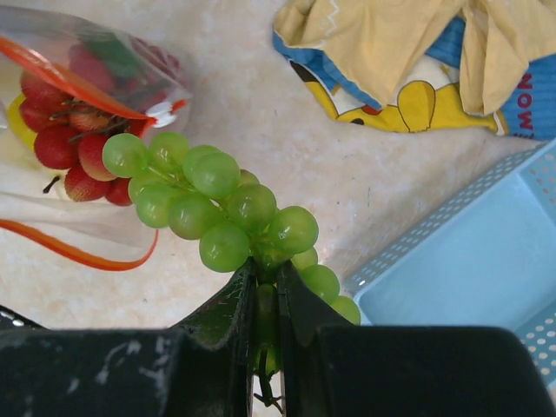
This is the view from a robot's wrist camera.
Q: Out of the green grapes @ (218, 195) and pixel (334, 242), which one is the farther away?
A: pixel (334, 242)
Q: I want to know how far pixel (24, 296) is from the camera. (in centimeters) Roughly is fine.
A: 40 cm
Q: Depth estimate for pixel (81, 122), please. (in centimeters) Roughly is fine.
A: 29 cm
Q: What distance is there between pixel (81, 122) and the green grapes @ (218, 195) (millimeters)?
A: 232 mm
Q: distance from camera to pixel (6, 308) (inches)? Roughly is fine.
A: 16 in
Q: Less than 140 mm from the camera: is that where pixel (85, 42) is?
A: no
